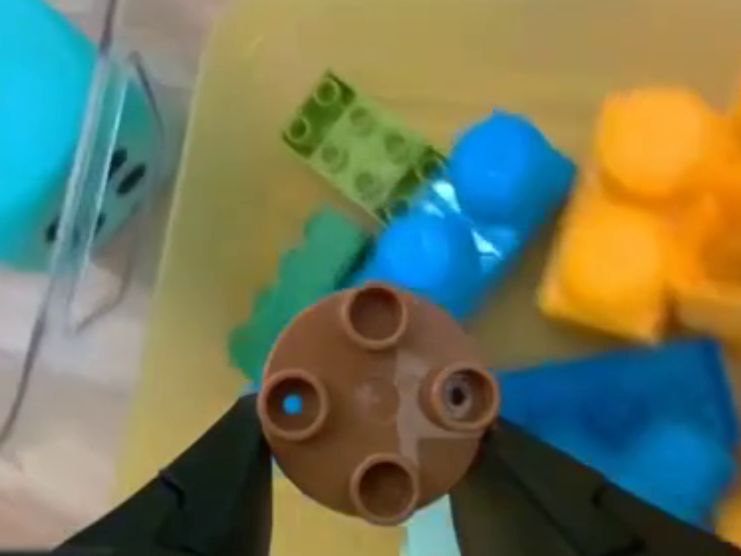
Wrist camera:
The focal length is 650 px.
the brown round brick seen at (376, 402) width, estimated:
3.1 centimetres.
